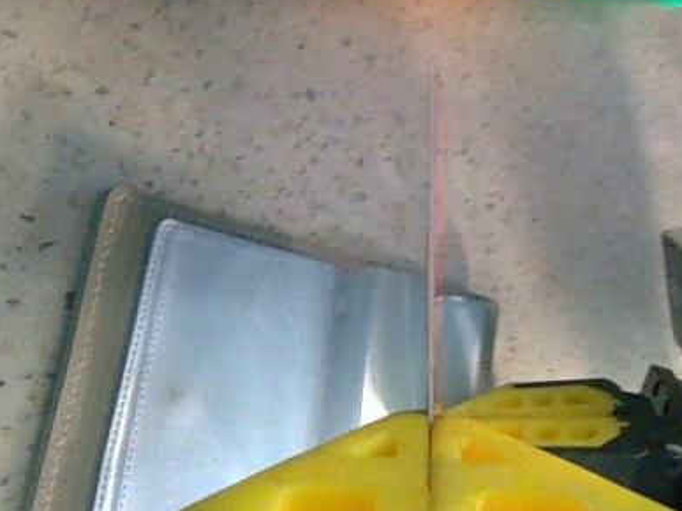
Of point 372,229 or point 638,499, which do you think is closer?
point 638,499

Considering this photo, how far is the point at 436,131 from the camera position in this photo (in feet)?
0.857

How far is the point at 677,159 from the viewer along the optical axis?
15.86 inches

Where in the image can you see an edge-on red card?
(434, 240)

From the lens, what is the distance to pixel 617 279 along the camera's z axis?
34.7 cm

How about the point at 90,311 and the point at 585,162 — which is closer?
the point at 90,311

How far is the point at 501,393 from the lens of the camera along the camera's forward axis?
9.67 inches

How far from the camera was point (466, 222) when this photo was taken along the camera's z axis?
10.69 inches

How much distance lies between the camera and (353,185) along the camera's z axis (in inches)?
9.26

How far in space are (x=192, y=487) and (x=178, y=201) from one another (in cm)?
7.5

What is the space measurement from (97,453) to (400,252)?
118mm

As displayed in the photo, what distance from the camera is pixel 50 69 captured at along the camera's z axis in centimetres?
17.5

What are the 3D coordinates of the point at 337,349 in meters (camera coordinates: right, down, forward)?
(-0.001, 0.029, 0.216)

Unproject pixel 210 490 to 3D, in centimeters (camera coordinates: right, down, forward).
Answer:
(-3.3, 6.1, 18.8)

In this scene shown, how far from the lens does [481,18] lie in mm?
284

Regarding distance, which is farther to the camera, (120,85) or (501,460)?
(120,85)

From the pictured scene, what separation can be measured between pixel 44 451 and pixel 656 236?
1.081ft

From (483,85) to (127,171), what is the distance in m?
0.159
